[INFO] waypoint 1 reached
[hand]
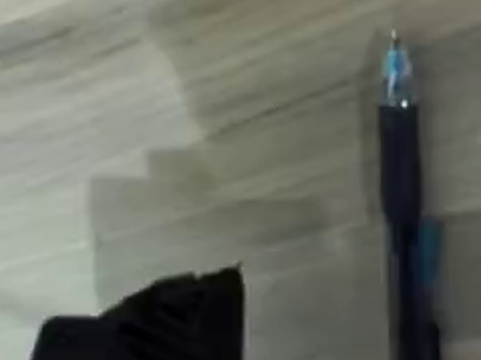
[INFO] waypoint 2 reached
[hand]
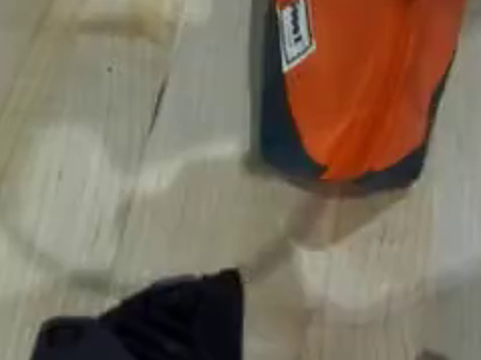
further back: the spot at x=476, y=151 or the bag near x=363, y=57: spot at x=476, y=151
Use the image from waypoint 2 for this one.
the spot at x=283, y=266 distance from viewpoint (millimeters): 320
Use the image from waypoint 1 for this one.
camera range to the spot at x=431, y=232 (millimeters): 214
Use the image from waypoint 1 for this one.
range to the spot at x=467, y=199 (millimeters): 214
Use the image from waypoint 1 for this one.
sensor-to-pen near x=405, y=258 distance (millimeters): 211
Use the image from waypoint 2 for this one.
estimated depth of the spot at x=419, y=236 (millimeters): 336
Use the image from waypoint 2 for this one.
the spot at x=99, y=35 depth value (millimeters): 365
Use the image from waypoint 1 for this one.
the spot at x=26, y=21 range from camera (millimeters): 198
